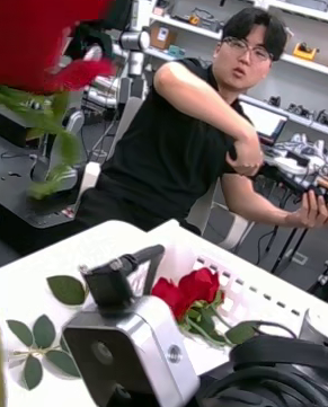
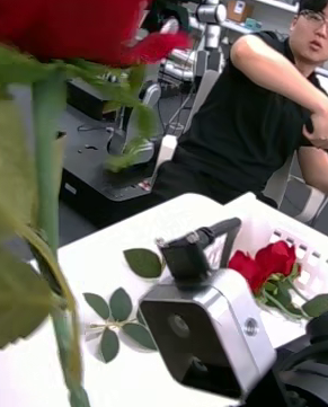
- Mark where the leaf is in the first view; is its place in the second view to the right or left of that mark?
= right
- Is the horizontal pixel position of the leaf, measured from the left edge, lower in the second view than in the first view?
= no
